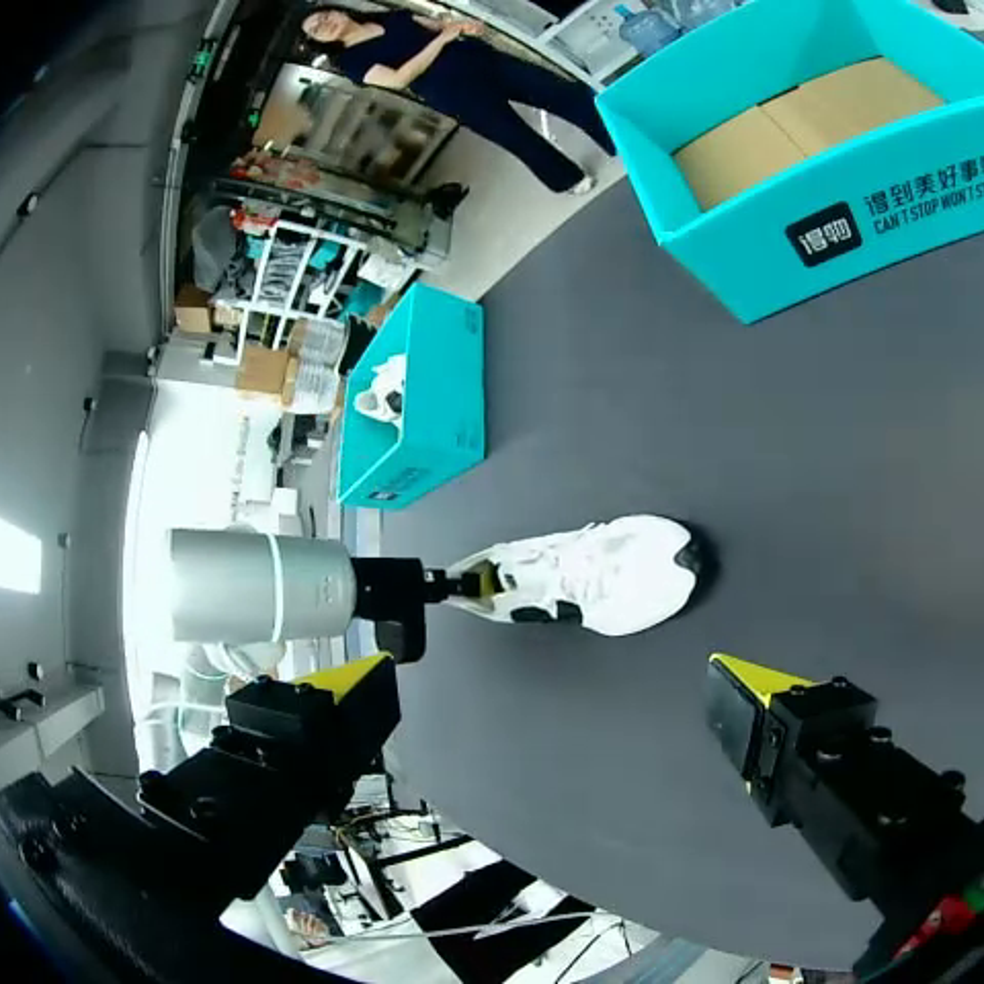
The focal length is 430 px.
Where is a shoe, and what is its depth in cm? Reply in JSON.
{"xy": [618, 575], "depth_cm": 37.3}
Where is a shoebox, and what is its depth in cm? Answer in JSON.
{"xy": [390, 466], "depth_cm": 63.2}
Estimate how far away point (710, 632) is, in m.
0.351
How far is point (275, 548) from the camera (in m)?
0.312
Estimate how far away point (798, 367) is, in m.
0.307
